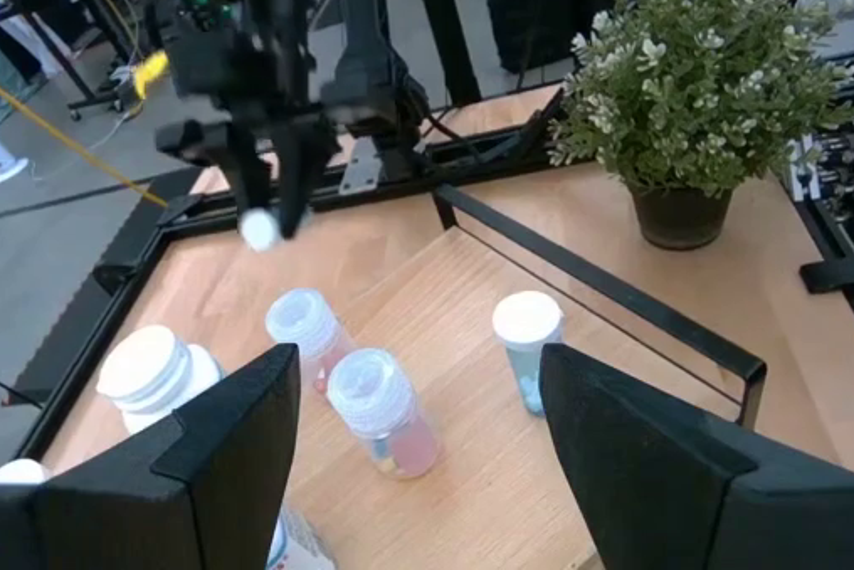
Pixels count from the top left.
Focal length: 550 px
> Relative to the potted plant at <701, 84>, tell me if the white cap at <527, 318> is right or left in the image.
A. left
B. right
A
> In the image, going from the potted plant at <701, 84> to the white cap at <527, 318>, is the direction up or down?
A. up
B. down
B
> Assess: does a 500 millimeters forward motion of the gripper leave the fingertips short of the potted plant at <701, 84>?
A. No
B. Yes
A
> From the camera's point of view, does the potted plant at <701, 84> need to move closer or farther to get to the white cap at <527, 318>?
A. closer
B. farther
A
